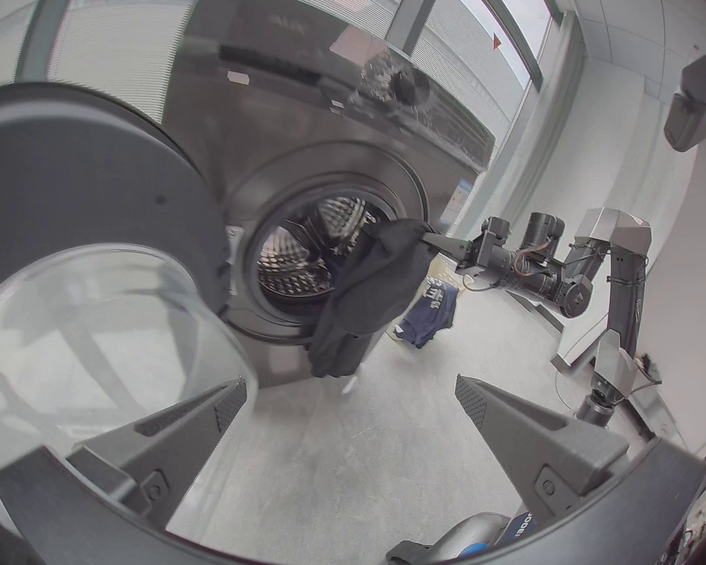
- the black garment at (373, 283) depth from viewpoint (meters): 0.360
- shallower of point (292, 288) and point (370, 71): point (370, 71)
- nearest to cam (point (470, 75)|point (374, 190)): point (374, 190)
- depth to point (267, 212) (meters): 0.303
- true distance the black garment at (373, 283) to point (267, 212) (meters): 0.196
- farther from viewpoint point (424, 196) vs point (395, 253): point (424, 196)
- estimated 3D distance, point (424, 196) to point (395, 253) (meters): 0.171
- range point (370, 71) to point (470, 75) (meters): 1.417
